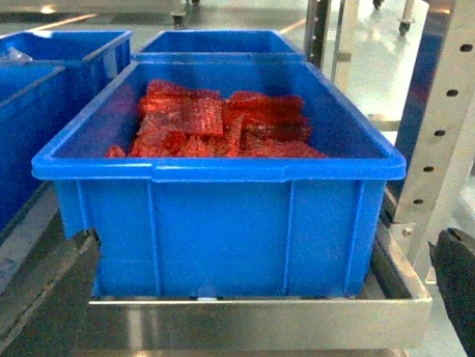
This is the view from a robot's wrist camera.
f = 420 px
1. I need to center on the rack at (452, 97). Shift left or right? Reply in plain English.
The rack at (452, 97) is positioned to the gripper's right.
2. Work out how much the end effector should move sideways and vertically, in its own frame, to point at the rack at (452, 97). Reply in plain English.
The in-plane displacement from the gripper axis to the rack at (452, 97) amounts to 0.225 metres to the right and 0.105 metres down.
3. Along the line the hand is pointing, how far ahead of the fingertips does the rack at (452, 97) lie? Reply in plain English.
Only counting the approach direction, the rack at (452, 97) is forward of the fingertip plane by 0.335 metres.
